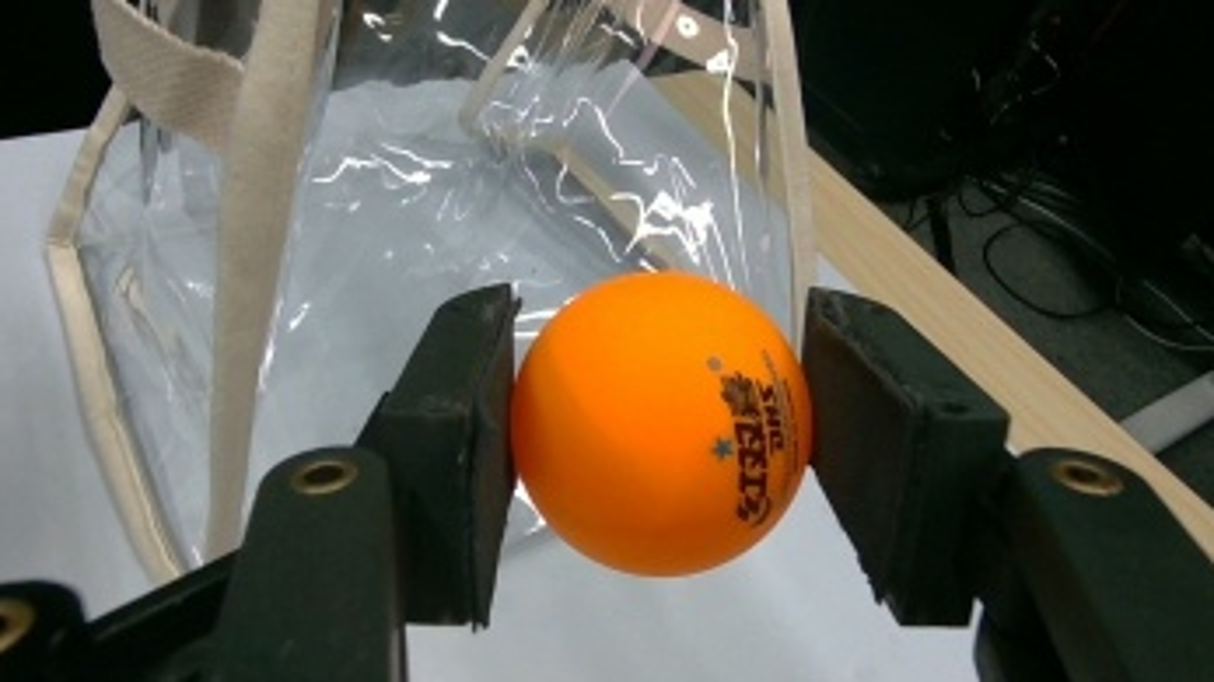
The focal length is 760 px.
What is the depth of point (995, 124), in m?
1.702
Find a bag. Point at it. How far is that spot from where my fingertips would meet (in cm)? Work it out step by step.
Where the fingertips would meet: at (657, 347), depth ≈ 11.2 cm
Bag: at (435, 106), depth ≈ 40.9 cm
Ahead = object depth − fingertip depth = 40.9 − 11.2 = 29.7 cm
Right of the fingertips ≈ -9.6 cm
Down from the fingertips ≈ -11.2 cm
Distance = √(ahead² + right² + down²) = √(29.7² + (-9.6)² + (-11.2)²) = 33.2 cm
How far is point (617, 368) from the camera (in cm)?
8.1
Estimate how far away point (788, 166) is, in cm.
28.5
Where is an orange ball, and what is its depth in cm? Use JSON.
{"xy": [662, 424], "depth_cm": 7.6}
